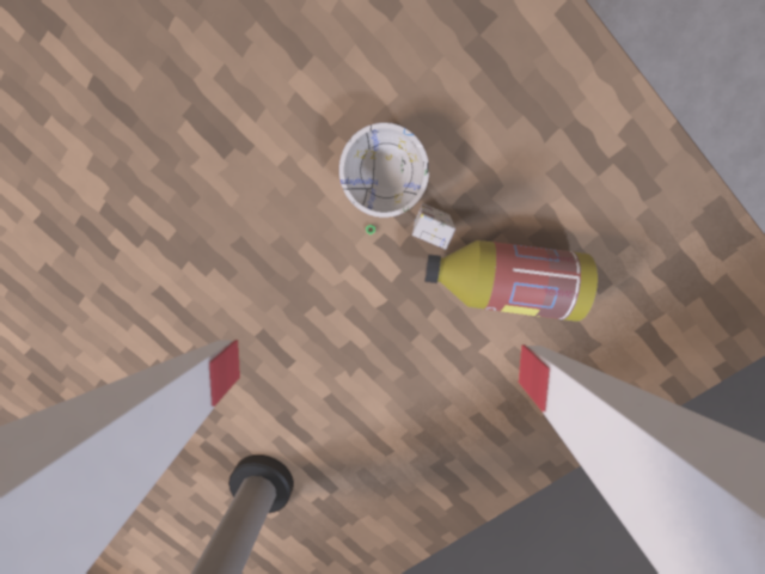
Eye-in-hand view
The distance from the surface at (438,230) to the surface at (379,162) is 4.8 inches.
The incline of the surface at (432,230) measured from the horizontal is 0 degrees.
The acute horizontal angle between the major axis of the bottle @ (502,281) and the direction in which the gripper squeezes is 5 degrees.
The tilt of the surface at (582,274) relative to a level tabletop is 36 degrees.
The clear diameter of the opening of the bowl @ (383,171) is 3.1 inches.
